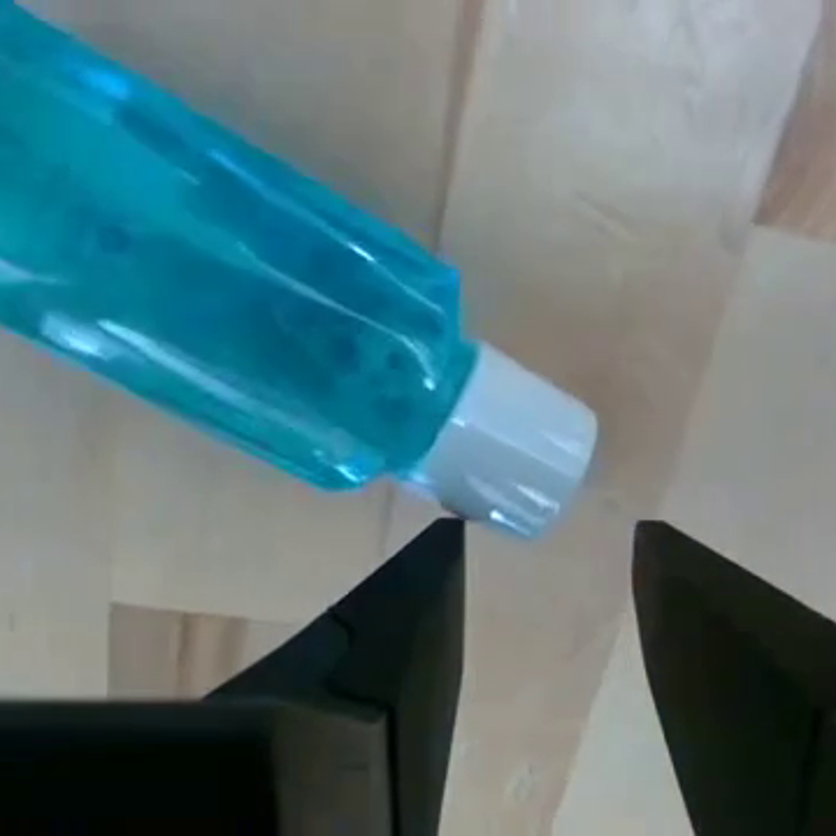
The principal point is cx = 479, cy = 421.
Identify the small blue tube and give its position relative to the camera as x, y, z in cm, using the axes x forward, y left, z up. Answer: 8.8, 3.8, 1.5
